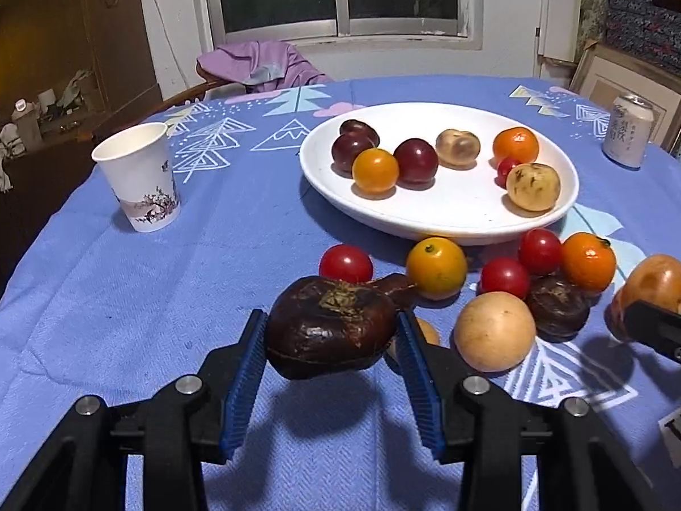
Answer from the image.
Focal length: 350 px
Would pushing the dark brown wrinkled fruit located at column 331, row 327 away from the paper cup send it rightward in this image? Yes
In a smallest-to-largest lineup, would putting the dark brown wrinkled fruit located at column 331, row 327 after the paper cup be a mistake? Yes
In standard image coordinates, is the x value of the paper cup less than half the image width? Yes
Held at the same distance in front of a wrist camera, which would block more of the view, the dark brown wrinkled fruit located at column 331, row 327 or the paper cup? The paper cup
With equal real widths, which would appear wider in the image: the paper cup or the dark brown wrinkled fruit located at column 331, row 327? The dark brown wrinkled fruit
Cropping away the lower part of the picture bit by bit, which of the paper cup or the dark brown wrinkled fruit located at column 331, row 327 is the last to remain? The paper cup
